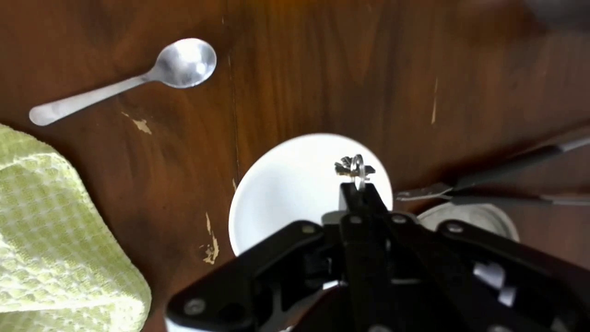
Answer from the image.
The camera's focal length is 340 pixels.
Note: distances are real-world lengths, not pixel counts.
1. what is distance between the point at column 574, row 31 and the point at column 513, row 138
roughly 11.2 centimetres
2. Say the depth of the point at column 574, row 31.
roughly 32.3 centimetres
3. Please verify whether the lens is less than 20 centimetres from the point at column 470, row 14.
no
4. camera to the point at column 413, row 200 distance pls
roughly 32.9 centimetres
5. In this image, is the point at column 131, row 266 over 20 centimetres away from the camera?
yes
